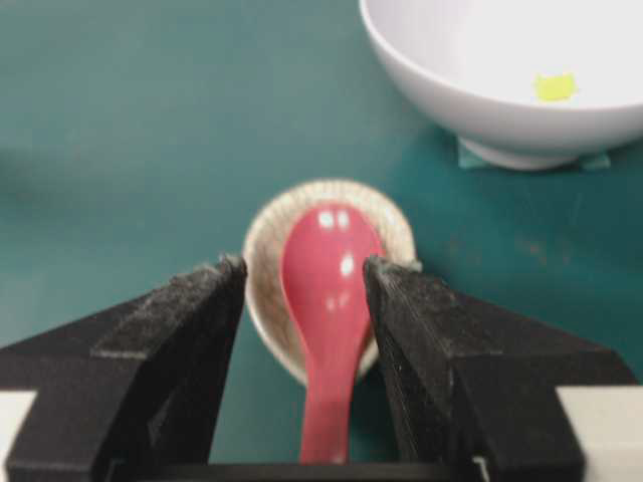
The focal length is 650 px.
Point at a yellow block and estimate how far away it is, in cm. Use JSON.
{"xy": [554, 88], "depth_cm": 30.1}
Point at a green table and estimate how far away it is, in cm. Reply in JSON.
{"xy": [152, 121], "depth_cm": 33.8}
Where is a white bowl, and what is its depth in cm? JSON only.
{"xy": [452, 90], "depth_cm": 22.9}
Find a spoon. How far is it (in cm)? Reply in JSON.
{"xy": [328, 300], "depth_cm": 23.7}
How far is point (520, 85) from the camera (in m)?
0.318
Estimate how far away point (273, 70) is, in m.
0.359
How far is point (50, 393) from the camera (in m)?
0.080
